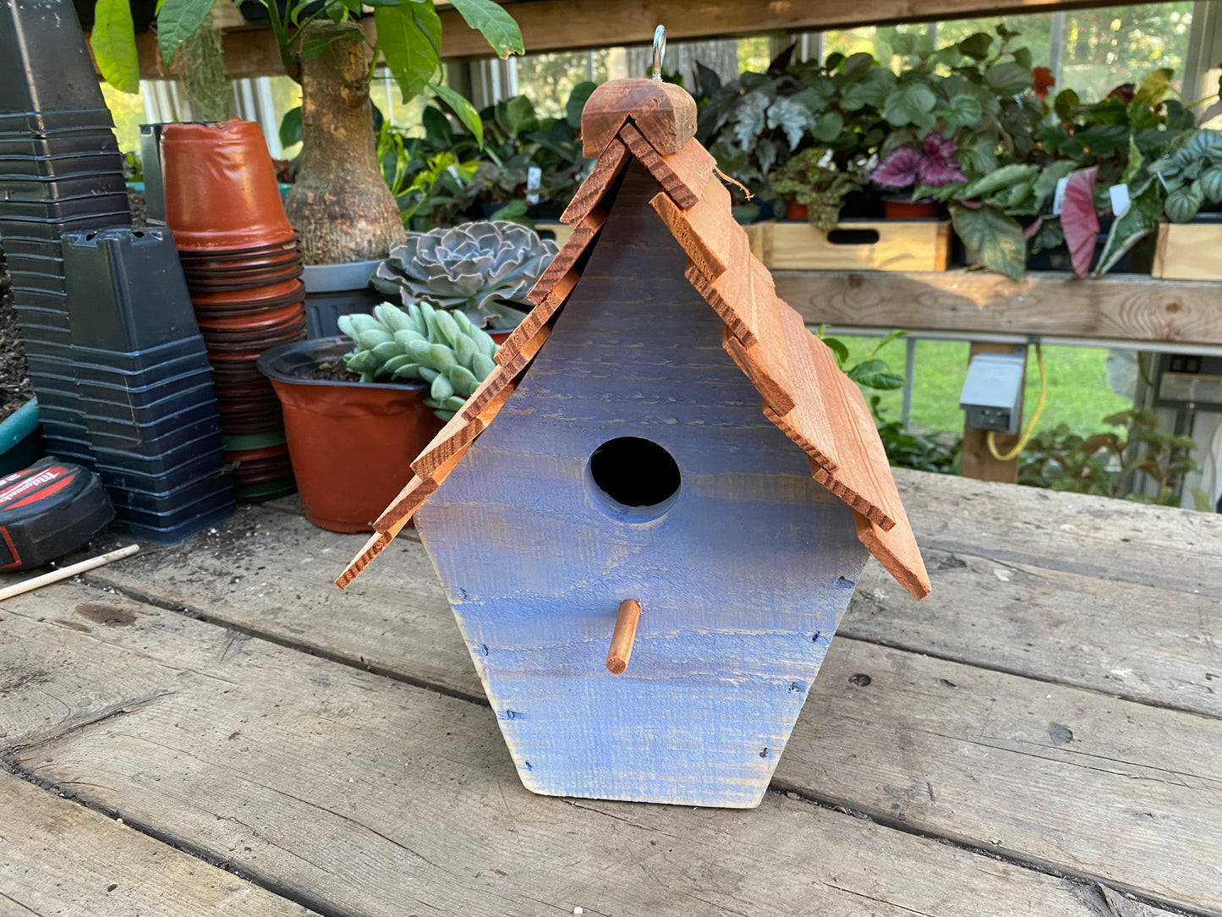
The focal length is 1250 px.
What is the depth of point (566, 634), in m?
0.710
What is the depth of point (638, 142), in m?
0.602
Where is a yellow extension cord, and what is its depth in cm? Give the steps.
Location: (1029, 423)
Edge pixels: (1002, 461), (1043, 351)
Span in pixels = √((1043 − 1002)² + (461 − 351)²) = 117 px
Actual span ≈ 14.3 cm
Distance from the camera = focal length × actual span ÷ span in pixels = 1250 × 14.3 ÷ 117 = 152.8 cm
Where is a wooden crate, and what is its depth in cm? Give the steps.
Location: (851, 247)
Edge pixels: (753, 244), (949, 244)
Span in pixels = 949 − 753 = 196 px
Actual span ≈ 23.4 cm
Distance from the camera = focal length × actual span ÷ span in pixels = 1250 × 23.4 ÷ 196 = 149.2 cm
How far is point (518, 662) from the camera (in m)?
0.719
